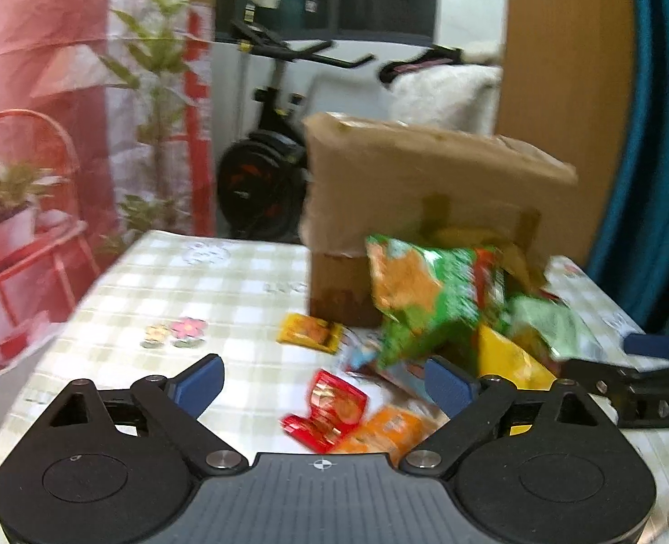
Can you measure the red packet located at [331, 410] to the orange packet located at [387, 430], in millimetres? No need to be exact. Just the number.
61

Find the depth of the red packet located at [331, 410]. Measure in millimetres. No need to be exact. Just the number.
269

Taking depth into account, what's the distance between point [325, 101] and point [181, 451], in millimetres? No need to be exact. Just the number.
1604

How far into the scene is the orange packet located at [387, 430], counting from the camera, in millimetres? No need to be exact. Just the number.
224

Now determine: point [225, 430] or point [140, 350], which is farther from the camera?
point [140, 350]

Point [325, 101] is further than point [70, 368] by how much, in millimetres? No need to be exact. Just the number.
1155

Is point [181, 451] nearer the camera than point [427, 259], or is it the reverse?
point [181, 451]

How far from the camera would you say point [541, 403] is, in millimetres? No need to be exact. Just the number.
77

